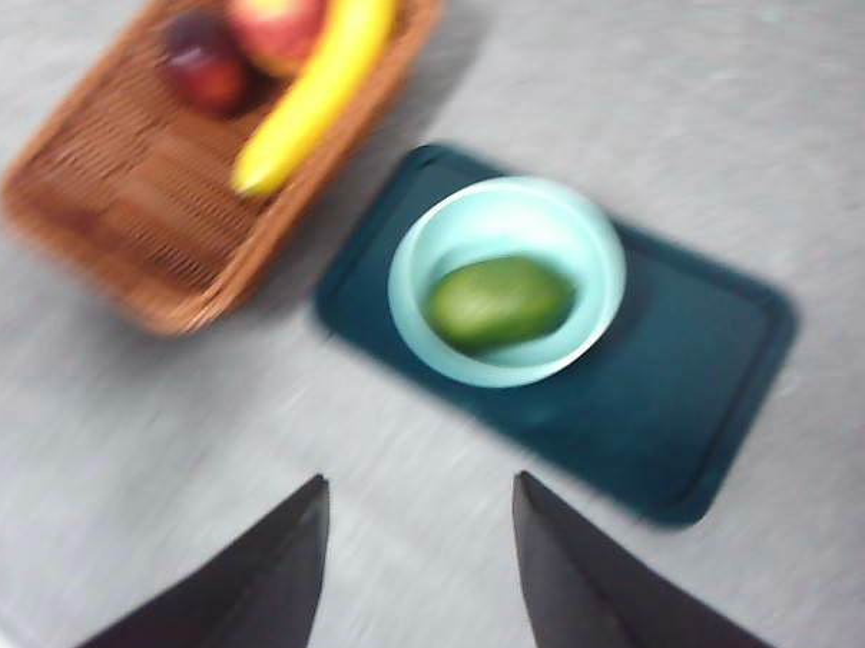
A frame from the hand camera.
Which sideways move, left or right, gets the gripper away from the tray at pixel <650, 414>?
left
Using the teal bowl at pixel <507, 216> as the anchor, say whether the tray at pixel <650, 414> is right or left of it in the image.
right
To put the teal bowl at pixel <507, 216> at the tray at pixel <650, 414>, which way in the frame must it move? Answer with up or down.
down
